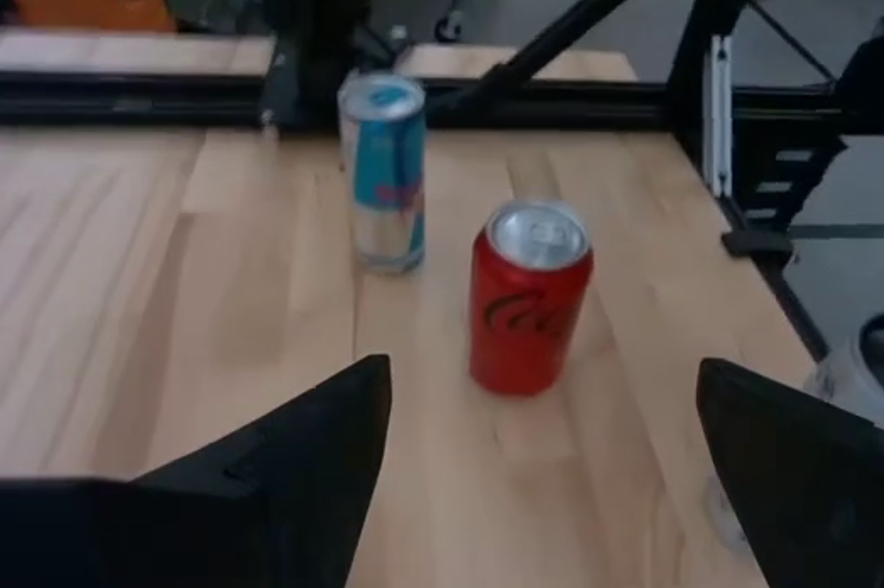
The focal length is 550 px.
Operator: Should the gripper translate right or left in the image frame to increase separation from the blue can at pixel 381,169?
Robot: right
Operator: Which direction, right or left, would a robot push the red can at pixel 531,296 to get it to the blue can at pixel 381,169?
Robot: left
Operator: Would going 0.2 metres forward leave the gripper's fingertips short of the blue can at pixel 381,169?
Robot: yep
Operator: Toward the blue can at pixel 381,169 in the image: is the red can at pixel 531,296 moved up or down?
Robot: up
